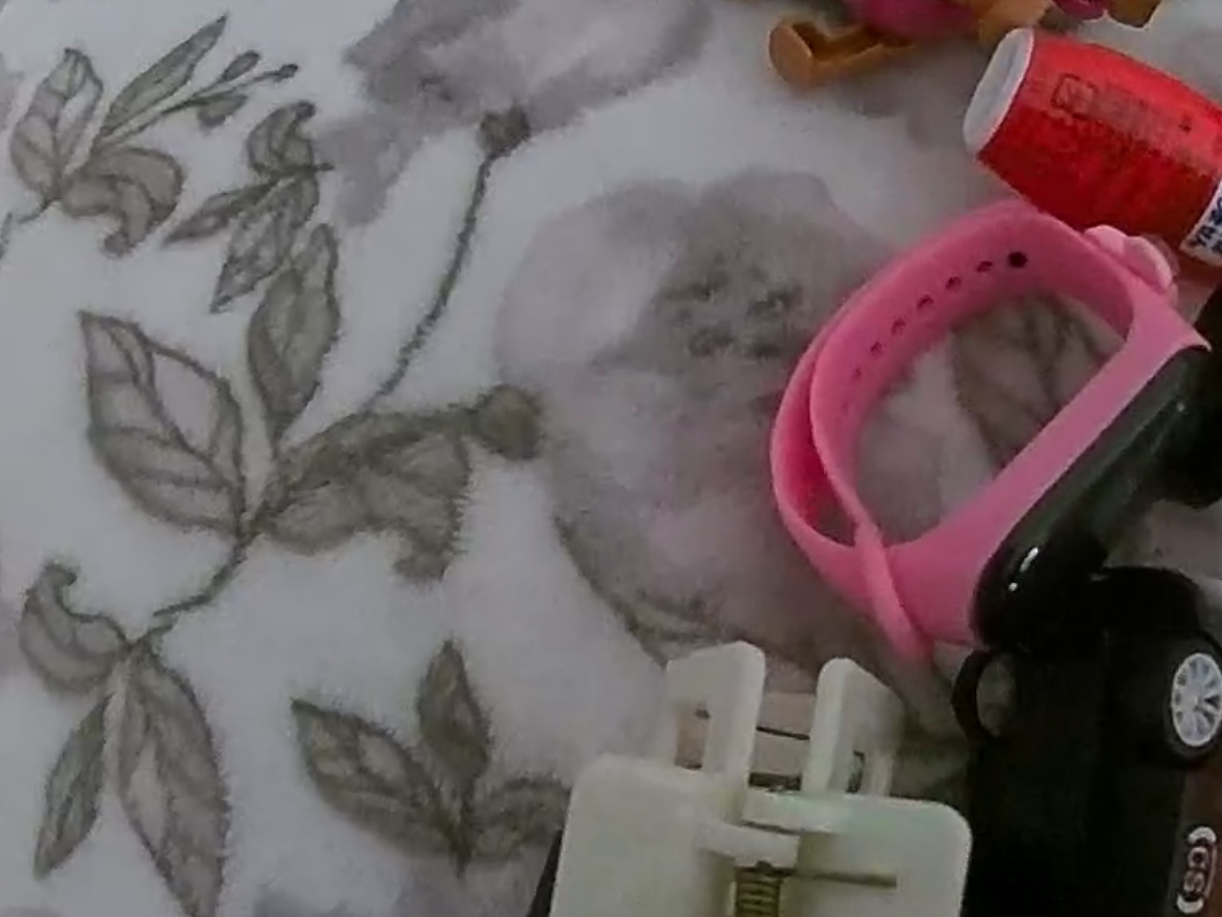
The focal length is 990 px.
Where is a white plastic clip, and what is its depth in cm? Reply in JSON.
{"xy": [745, 877], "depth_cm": 8.5}
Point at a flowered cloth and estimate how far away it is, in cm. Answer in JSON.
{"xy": [158, 355], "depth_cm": 14.5}
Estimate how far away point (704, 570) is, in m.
0.133
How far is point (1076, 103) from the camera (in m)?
0.118
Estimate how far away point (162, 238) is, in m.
0.150
